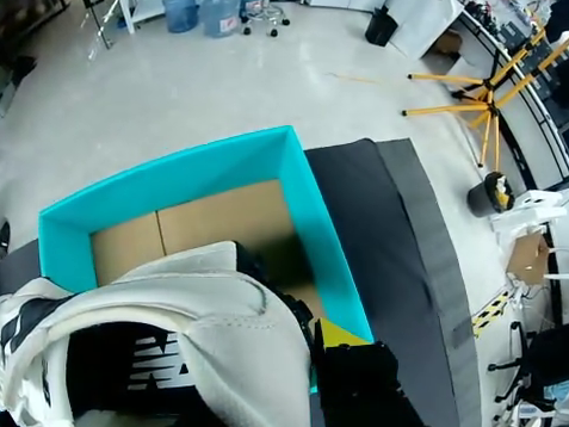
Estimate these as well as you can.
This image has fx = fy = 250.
Out of the box at pixel (202, 173) and the surface at (315, 56), the one further from the camera is the surface at (315, 56).
Measured from the camera, the farther of the surface at (413, 93) and the surface at (142, 217) is the surface at (413, 93).
Between the box at pixel (202, 173) and the surface at (294, 67), the distance is 5.1 ft.
Measured from the camera, the closer of the surface at (379, 37) and the surface at (308, 135) is the surface at (308, 135).
